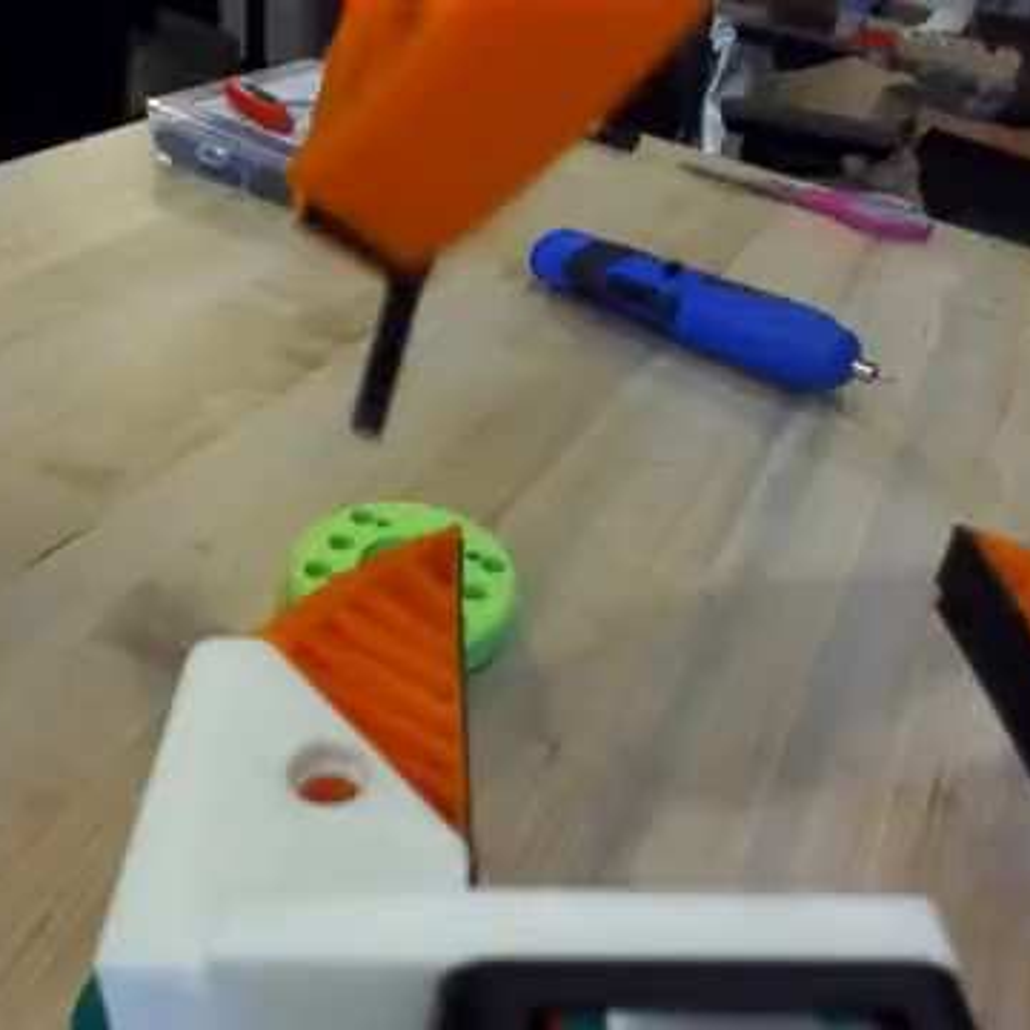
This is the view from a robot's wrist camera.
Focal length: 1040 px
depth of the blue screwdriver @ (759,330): 58 centimetres.
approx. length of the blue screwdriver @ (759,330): 22 centimetres.
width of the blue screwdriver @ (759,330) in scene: 4 centimetres.
